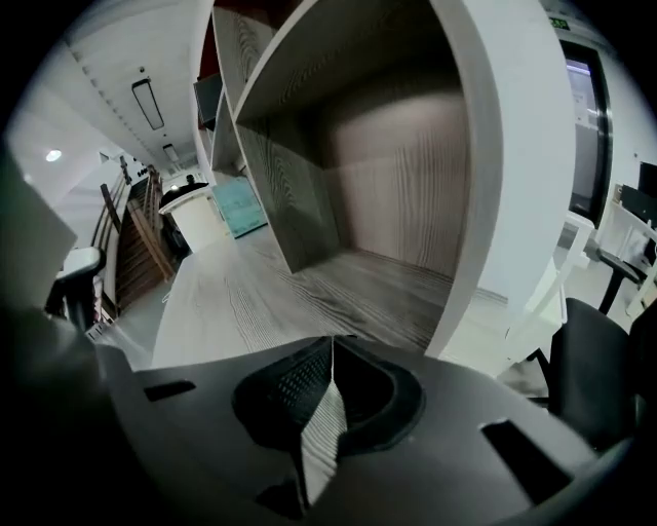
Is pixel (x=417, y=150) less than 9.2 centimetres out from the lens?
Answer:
Nope
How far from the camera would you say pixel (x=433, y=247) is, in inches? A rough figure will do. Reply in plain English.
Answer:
Looking through the camera, pixel (x=433, y=247) is about 7 inches away.
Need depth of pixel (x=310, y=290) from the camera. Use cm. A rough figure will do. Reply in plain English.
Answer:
Pixel (x=310, y=290) appears at a camera distance of 24 centimetres.
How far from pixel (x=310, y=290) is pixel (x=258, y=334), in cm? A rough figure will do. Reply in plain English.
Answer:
Straight-line distance, pixel (x=258, y=334) to pixel (x=310, y=290): 10 centimetres.
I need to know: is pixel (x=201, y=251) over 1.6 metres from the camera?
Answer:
Nope
